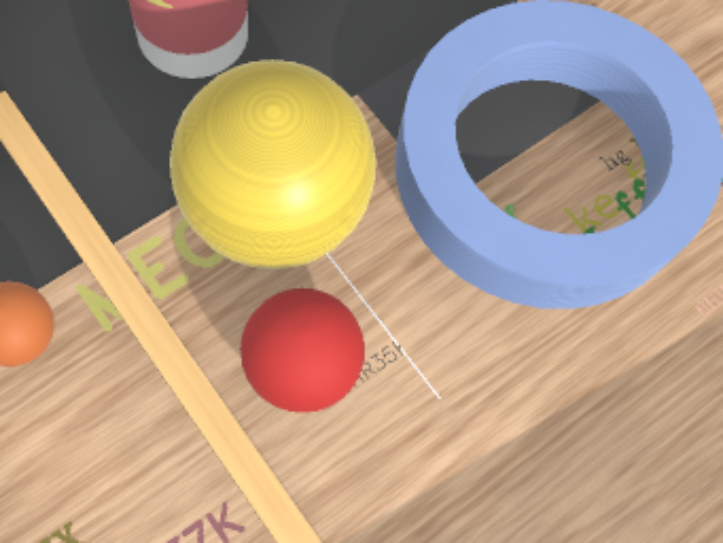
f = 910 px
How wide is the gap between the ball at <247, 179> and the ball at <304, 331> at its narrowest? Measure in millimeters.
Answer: roughly 8 millimeters
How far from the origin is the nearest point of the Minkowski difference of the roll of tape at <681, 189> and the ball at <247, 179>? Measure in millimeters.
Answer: roughly 14 millimeters
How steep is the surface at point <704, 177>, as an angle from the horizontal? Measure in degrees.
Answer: roughly 0 deg
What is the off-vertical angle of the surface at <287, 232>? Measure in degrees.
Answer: roughly 24 deg
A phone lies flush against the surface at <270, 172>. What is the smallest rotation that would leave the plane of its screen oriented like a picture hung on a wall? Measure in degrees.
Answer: roughly 57 deg
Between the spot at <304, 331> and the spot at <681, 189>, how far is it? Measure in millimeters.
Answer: roughly 142 millimeters
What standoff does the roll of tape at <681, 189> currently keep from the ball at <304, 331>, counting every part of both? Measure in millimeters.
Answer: roughly 44 millimeters
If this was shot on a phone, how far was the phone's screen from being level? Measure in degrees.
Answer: roughly 23 deg
